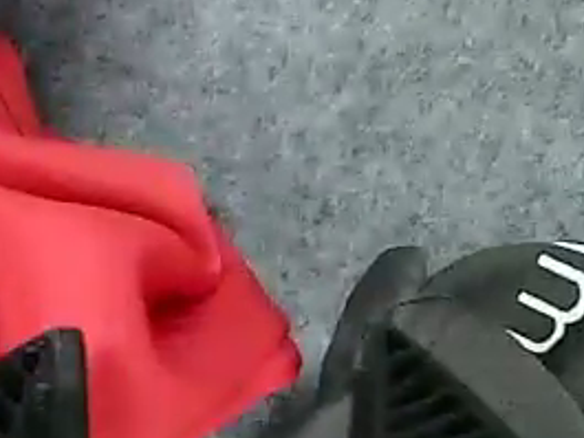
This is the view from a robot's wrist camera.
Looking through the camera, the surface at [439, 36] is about 19.7 centimetres away.
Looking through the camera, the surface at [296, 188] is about 20.0 centimetres away.
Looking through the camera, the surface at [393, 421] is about 11.0 centimetres away.
